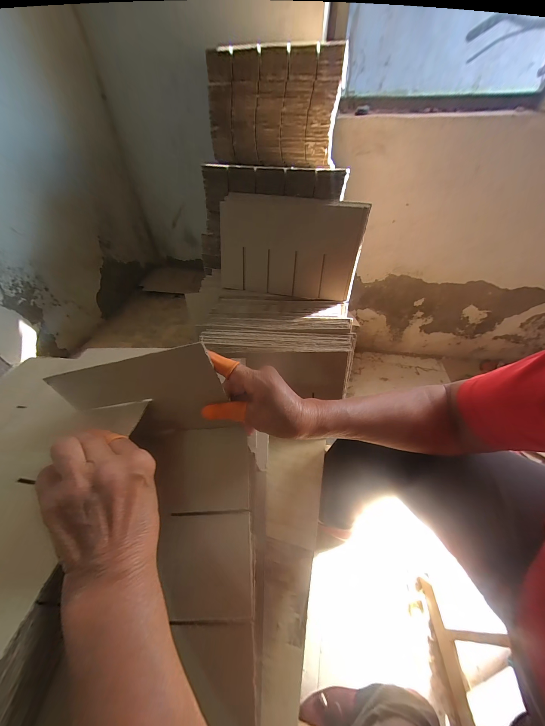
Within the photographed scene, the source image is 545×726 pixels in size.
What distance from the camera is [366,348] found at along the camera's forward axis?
3.664 feet

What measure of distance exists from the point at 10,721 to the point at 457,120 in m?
1.245

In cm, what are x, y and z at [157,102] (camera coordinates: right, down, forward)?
(-33.4, -75.8, 70.3)

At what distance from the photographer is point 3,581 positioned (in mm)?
177

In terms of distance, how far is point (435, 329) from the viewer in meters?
0.993

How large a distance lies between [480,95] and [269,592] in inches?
45.94

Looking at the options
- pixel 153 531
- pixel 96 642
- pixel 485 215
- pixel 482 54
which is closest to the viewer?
pixel 96 642

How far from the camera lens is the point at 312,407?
0.909 feet

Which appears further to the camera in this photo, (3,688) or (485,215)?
(485,215)

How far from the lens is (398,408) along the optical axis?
0.295m

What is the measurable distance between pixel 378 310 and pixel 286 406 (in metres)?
0.883

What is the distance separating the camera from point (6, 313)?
548 mm

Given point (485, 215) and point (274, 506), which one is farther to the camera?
point (485, 215)

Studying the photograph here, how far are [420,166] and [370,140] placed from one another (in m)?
0.150

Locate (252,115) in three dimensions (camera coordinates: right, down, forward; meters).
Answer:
(-0.042, -0.534, 0.523)

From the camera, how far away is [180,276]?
90.4 centimetres

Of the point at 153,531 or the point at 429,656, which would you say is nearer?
the point at 153,531

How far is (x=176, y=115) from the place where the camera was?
0.726m

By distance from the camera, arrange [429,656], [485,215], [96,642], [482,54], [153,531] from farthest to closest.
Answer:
[482,54], [485,215], [429,656], [153,531], [96,642]

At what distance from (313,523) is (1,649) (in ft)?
1.111

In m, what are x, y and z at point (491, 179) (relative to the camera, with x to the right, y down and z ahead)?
(0.590, -0.494, 0.653)

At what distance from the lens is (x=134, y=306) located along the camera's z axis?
32.81 inches

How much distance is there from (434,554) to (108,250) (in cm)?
122.3
